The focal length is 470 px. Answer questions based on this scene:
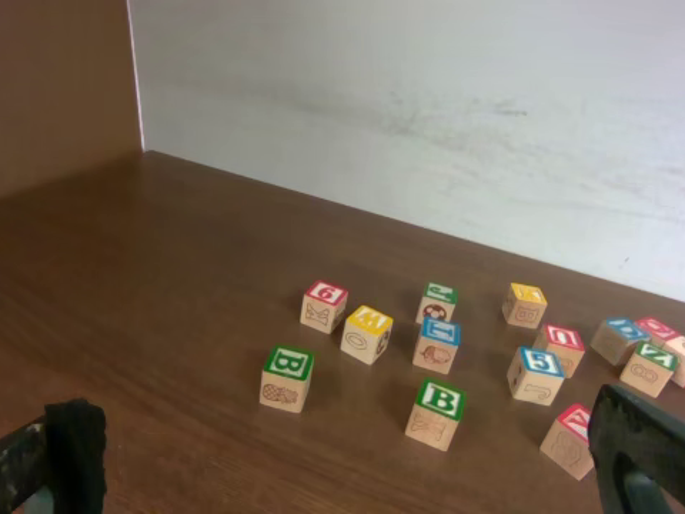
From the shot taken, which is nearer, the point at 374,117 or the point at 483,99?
the point at 483,99

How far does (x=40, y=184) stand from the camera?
573 millimetres

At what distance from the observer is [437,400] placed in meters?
0.306

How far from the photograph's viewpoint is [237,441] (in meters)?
0.288

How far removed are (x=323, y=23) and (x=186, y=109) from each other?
0.250 meters

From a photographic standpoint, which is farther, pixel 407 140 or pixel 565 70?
pixel 407 140

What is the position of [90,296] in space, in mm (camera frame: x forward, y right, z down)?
(392, -216, 34)

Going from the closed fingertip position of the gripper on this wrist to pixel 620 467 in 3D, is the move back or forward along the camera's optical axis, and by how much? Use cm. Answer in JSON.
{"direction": "back", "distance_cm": 1.9}

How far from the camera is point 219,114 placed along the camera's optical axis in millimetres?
673

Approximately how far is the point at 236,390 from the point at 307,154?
40.3 centimetres

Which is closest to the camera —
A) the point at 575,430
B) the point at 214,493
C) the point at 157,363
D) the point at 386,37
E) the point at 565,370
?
the point at 575,430

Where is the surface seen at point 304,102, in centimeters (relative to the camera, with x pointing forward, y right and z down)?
(62.0, -5.1, -20.7)

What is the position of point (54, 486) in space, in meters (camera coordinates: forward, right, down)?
(0.081, -0.052, 0.041)

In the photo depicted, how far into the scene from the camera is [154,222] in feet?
1.733

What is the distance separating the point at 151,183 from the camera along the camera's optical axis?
2.054 ft

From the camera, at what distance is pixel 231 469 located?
0.270m

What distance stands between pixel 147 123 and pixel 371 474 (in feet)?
2.124

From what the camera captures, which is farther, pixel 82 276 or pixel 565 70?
pixel 565 70

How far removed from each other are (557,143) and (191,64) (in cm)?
50.0

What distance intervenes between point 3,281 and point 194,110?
38.6 centimetres

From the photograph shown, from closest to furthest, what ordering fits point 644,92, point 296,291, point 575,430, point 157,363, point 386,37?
point 575,430 → point 157,363 → point 296,291 → point 644,92 → point 386,37

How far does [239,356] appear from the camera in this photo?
0.357 meters

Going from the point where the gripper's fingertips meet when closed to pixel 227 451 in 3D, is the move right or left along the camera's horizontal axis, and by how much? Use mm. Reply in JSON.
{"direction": "left", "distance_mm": 67}

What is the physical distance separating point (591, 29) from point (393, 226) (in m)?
0.307

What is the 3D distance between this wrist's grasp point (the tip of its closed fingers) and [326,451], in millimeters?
217

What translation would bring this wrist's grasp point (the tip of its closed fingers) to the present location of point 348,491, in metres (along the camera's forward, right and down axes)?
(0.176, 0.006, 0.104)

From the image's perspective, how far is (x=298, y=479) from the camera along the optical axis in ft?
0.892
